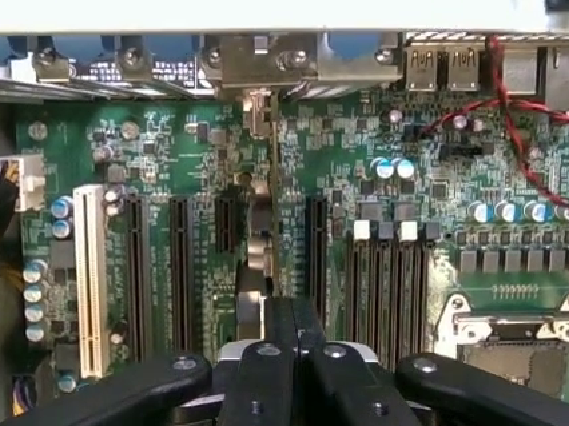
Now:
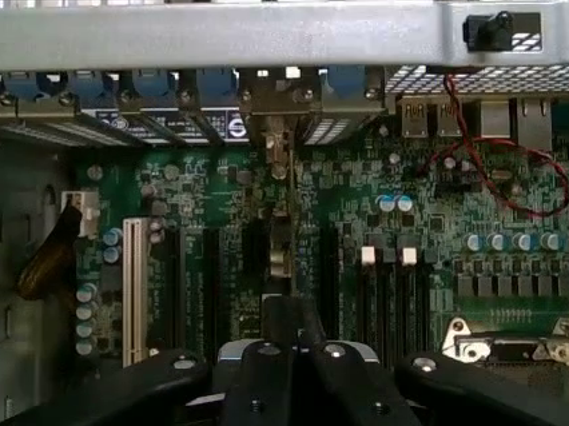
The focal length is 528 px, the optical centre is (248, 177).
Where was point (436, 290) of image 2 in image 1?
[435, 265]
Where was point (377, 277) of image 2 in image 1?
[370, 252]
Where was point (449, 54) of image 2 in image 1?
[518, 14]
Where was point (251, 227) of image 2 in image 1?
[226, 195]
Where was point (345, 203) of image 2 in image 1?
[335, 167]
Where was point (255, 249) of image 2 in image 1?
[231, 219]
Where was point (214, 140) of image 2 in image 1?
[178, 96]
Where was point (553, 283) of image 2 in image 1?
[566, 258]
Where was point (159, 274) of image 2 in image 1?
[119, 248]
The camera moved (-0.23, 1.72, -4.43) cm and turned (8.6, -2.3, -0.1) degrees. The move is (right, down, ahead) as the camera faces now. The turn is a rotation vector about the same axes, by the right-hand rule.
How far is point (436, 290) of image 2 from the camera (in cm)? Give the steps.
Match in image 1: (435, 265)
Lens distortion: small
Without the rotation = (435, 265) rotated by (-8.6, 2.3, 0.1) degrees = (467, 352)
Parallax in y = 352 - 290 = 62 px
Pixels from centre = 352 - 177 = 175 px
Depth = (focal length * move down - pixels from centre * move ahead) / parallax = (528 * 1.72 - 175 * (-4.43)) / 62 = (908.16 - (-775.25)) / 62 = 1683.41 / 62 = 27.2 cm
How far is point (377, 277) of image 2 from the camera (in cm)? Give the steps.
Match in image 1: (370, 252)
Lens distortion: small
Without the rotation = (370, 252) rotated by (-8.6, 2.3, 0.1) degrees = (397, 337)
Parallax in y = 337 - 277 = 60 px
Pixels from centre = 337 - 177 = 160 px
Depth = (focal length * move down - pixels from centre * move ahead) / parallax = (528 * 1.72 - 160 * (-4.43)) / 60 = (908.16 - (-708.8)) / 60 = 1616.96 / 60 = 26.9 cm
